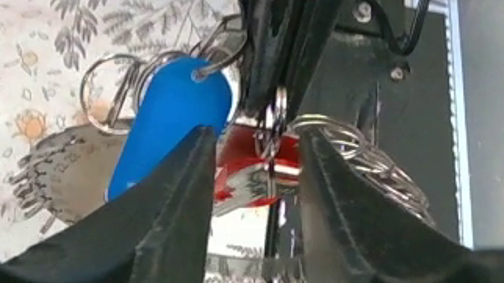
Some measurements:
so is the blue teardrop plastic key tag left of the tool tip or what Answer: Yes
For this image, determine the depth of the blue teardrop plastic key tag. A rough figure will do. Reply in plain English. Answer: The distance between the lens and the blue teardrop plastic key tag is 15 cm.
